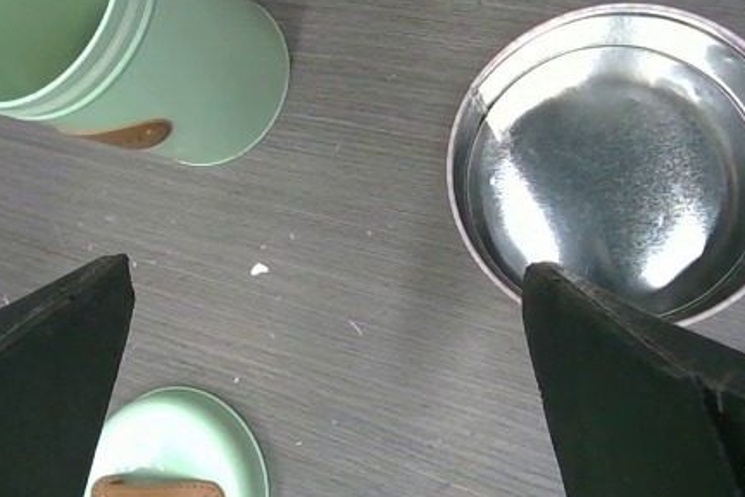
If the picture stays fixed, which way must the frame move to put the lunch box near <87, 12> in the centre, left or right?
Left.
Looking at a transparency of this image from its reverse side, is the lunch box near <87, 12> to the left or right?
Right.
